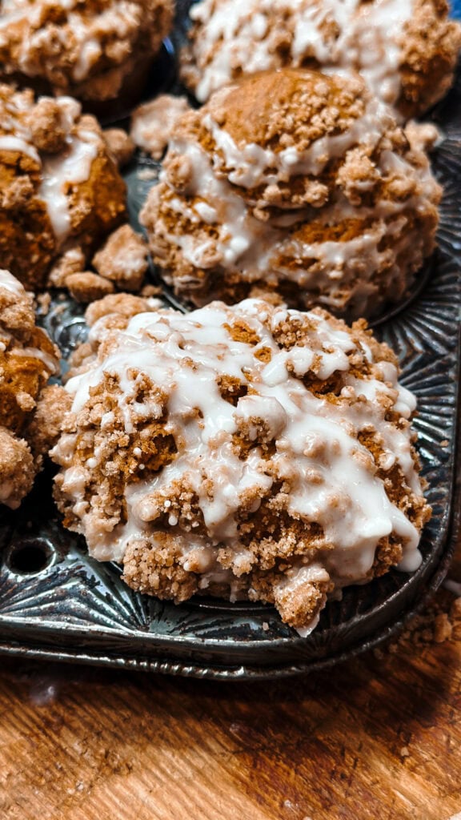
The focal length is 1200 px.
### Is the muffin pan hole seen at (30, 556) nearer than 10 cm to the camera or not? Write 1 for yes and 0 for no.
0

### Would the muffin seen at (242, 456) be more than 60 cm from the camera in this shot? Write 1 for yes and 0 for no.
0

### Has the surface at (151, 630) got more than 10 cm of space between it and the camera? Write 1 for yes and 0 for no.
1

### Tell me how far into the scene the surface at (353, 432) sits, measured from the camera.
26.5 cm

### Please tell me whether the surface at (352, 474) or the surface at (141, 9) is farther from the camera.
the surface at (141, 9)

